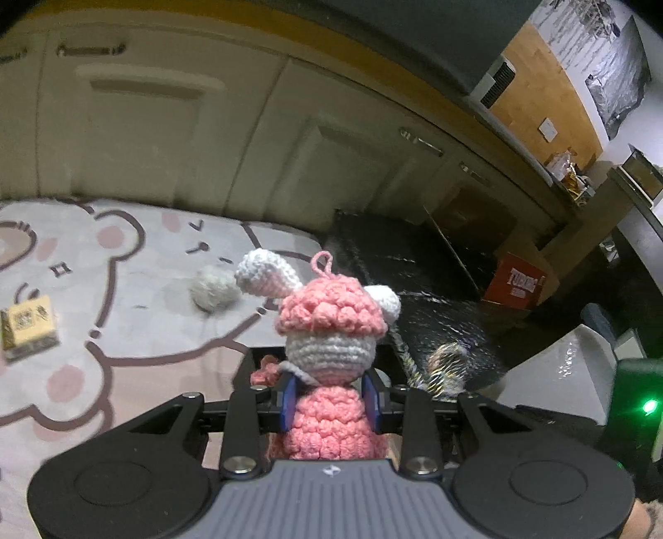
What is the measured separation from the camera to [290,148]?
0.42 meters

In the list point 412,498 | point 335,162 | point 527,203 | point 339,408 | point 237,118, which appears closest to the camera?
point 412,498

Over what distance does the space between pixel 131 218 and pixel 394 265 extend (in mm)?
424

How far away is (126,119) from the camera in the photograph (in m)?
0.29

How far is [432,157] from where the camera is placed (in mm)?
494

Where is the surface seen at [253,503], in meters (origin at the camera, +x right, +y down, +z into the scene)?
(-0.015, 0.038, 0.049)

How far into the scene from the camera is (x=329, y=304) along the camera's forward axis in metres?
0.12

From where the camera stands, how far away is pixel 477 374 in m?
0.42

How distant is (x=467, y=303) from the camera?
1.673 ft

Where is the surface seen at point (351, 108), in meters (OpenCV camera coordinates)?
(0.028, -0.285, 0.385)

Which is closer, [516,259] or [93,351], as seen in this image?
[93,351]

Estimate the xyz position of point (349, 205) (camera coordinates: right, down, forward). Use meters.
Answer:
(0.032, -0.180, 0.551)

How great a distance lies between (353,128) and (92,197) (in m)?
0.43

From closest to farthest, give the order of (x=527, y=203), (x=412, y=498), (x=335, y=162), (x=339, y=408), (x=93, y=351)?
(x=412, y=498), (x=339, y=408), (x=93, y=351), (x=335, y=162), (x=527, y=203)

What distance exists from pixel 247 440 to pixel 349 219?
495 millimetres

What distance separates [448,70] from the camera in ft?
1.03

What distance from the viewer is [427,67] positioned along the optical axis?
313mm

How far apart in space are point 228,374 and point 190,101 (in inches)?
13.84

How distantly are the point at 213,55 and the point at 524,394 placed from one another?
71.0cm

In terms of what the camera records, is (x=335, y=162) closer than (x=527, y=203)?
Yes

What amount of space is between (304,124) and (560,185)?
63.7 cm

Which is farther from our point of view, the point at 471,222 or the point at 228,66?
the point at 471,222

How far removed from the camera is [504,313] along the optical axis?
599mm
